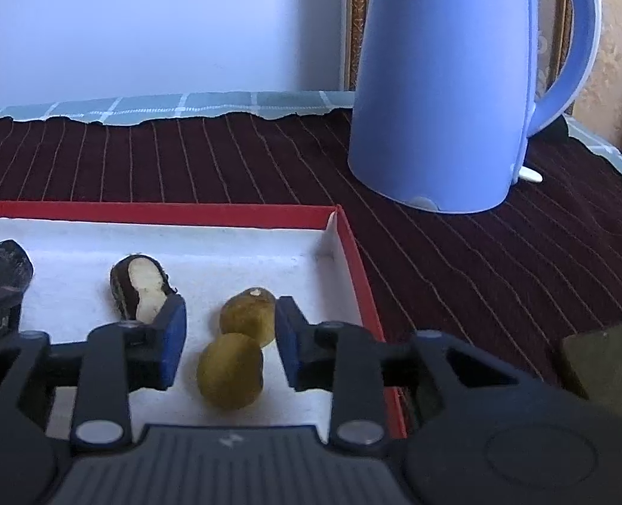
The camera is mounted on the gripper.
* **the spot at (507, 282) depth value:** 0.262 metres
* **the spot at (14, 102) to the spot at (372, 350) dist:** 0.944 metres
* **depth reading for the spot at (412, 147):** 0.315 metres
